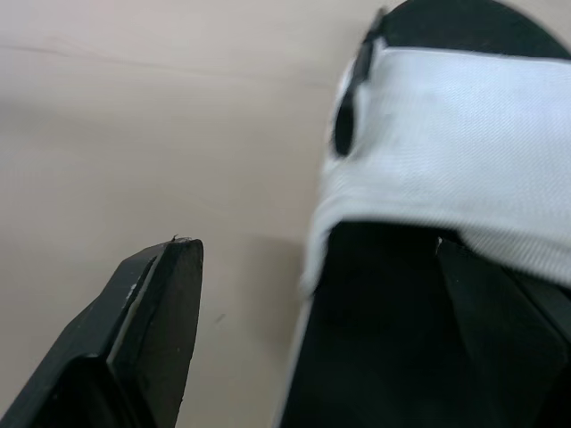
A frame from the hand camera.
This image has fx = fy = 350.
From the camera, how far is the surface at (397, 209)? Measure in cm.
8.8 cm
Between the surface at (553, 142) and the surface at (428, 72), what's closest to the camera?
The surface at (553, 142)
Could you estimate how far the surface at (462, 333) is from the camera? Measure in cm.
8.6 cm
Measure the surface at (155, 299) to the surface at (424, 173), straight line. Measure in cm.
6.9 cm
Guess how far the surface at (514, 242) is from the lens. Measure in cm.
7.6 cm
